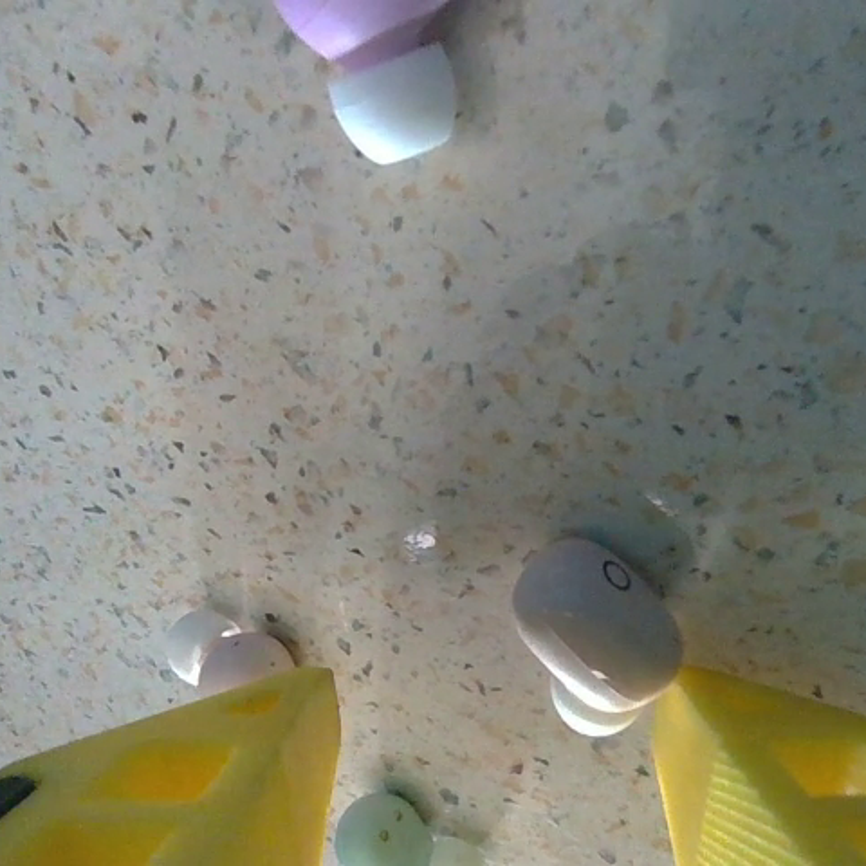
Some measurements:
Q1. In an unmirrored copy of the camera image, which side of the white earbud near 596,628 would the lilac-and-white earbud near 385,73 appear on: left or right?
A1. Left

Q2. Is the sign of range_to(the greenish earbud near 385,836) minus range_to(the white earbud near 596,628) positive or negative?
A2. Positive

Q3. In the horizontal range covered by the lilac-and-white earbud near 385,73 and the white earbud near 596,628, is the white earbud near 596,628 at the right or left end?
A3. Right

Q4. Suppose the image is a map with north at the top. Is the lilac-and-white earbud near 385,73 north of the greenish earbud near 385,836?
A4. Yes

